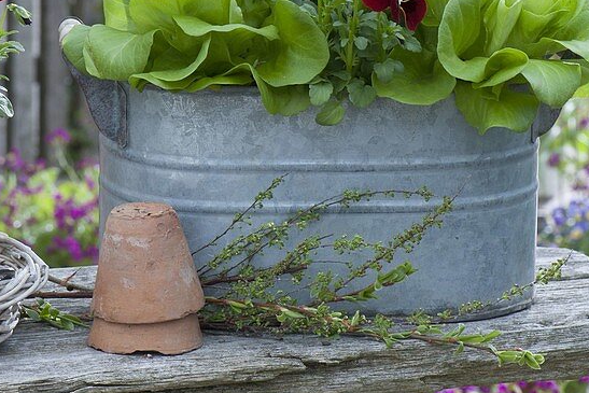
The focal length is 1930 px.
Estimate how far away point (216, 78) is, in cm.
136.8
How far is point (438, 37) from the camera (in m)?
1.335
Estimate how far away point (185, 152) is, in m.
1.388
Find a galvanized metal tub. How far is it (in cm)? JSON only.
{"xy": [327, 165], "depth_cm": 137.2}
